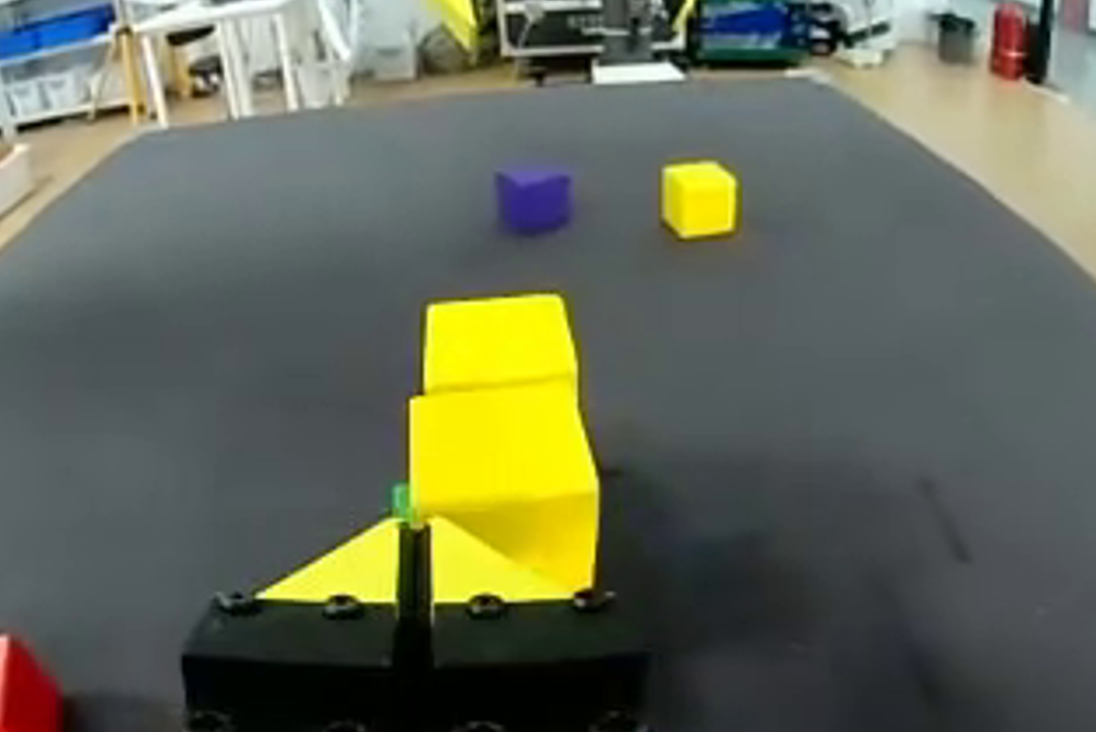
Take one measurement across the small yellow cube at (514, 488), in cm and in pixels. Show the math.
Physical size ≈ 3.0 cm
Endpoints: (411, 488), (597, 488)
Apparent size = 597 - 411 = 186 px
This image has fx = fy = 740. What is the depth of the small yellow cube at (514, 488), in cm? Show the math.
Distance = focal length × physical size / apparent size = 740 × 3.0 / 186 = 11.9 cm
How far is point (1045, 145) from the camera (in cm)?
240.3
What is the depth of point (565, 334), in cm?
14.9
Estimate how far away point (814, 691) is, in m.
0.144
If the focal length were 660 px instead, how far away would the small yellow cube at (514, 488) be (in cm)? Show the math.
Distance = focal length × physical size / apparent size = 660 × 3.0 / 186 = 10.6 cm
